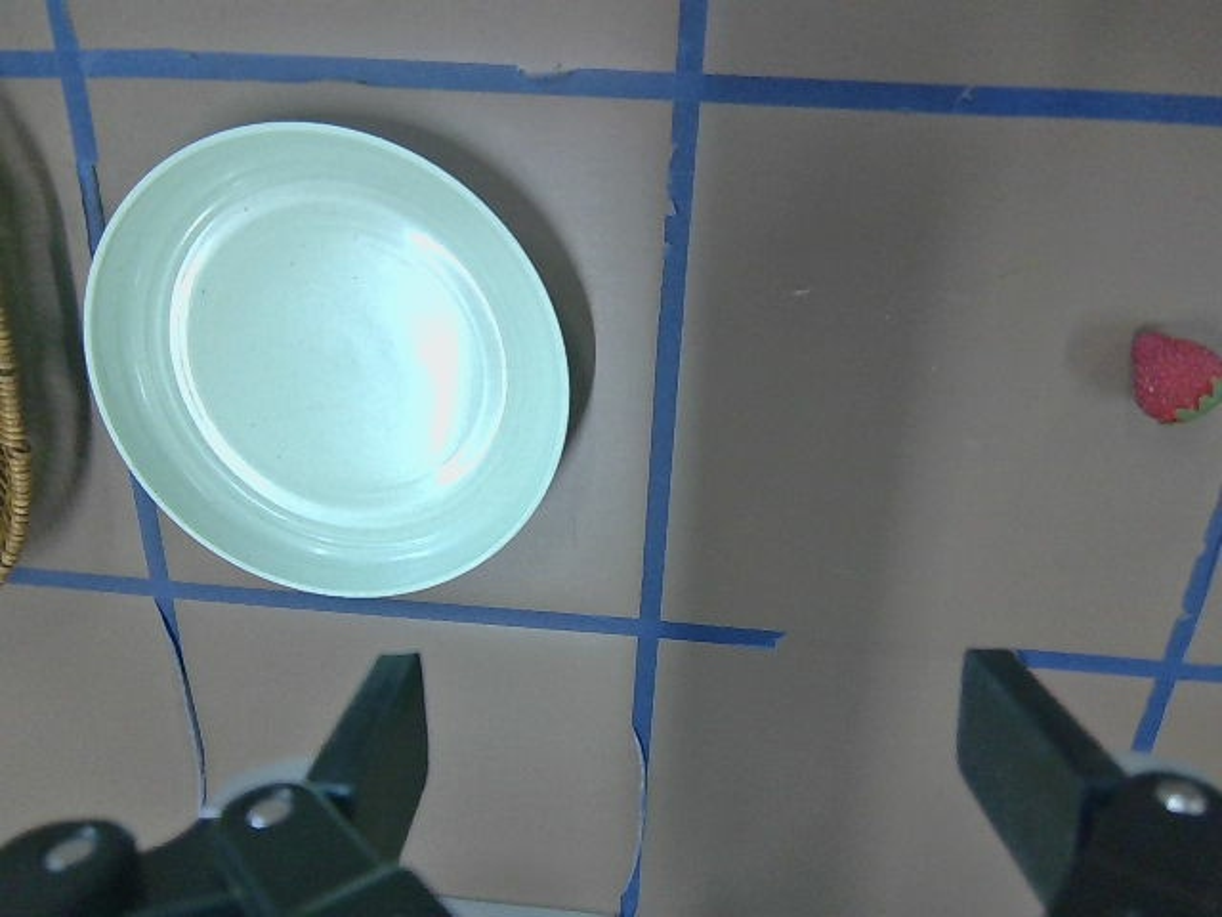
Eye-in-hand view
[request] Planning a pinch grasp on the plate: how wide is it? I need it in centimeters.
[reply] 19.6 centimetres
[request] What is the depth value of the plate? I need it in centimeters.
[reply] 37.8 centimetres
